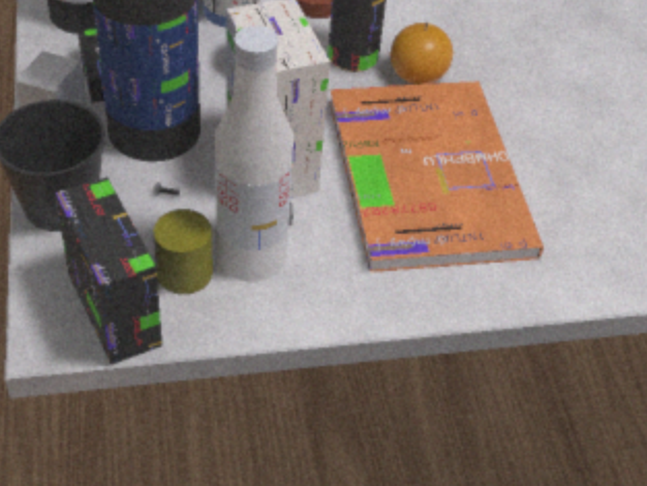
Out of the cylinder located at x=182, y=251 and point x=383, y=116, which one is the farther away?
point x=383, y=116
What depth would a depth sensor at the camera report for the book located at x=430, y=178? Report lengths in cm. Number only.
96.5
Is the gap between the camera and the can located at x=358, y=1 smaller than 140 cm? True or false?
true
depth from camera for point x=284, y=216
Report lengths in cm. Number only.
85.4
